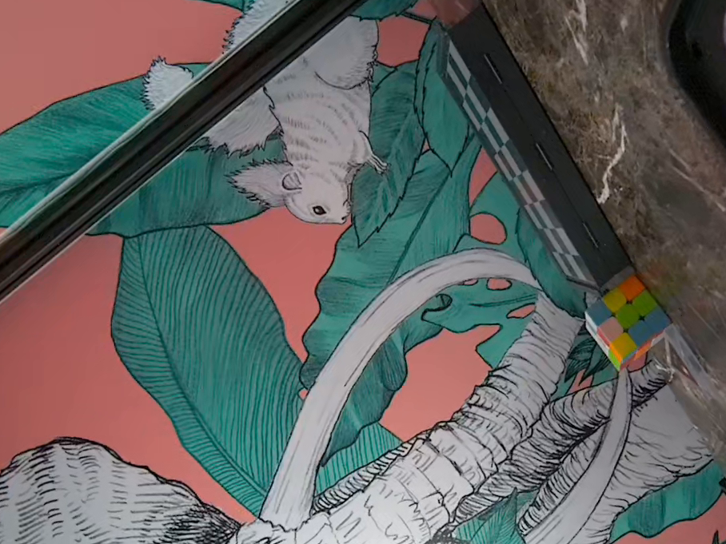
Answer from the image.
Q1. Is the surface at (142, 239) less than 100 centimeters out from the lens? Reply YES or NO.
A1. YES.

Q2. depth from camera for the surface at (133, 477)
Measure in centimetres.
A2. ~73.2 centimeters.

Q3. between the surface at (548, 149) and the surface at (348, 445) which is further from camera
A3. The surface at (348, 445).

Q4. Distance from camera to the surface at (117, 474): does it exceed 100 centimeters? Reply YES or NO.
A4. NO.

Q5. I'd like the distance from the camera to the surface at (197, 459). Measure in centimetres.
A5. ~71.8 centimeters.

